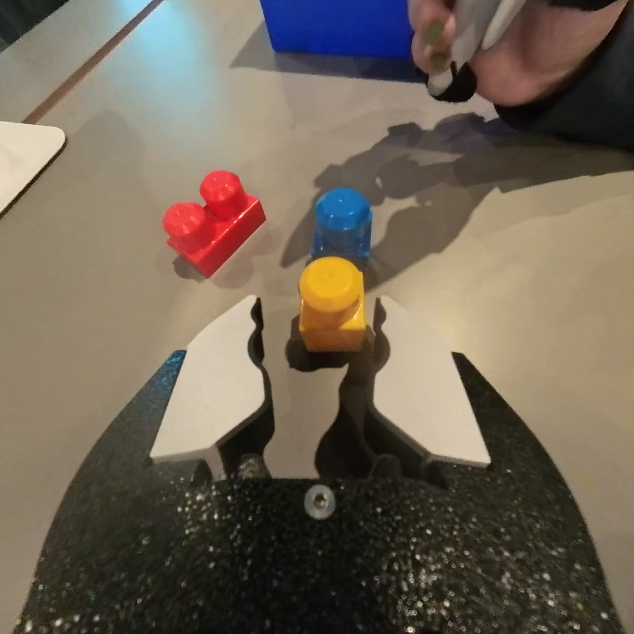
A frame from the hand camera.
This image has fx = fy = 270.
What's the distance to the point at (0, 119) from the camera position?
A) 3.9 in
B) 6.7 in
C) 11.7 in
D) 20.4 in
C
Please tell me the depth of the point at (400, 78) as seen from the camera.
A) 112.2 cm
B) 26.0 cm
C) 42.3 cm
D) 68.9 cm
B
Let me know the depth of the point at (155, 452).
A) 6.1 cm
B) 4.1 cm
A
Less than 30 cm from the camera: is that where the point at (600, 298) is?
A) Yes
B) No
A
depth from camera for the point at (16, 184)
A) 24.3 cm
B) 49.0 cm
A
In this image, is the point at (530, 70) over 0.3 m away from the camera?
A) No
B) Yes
A
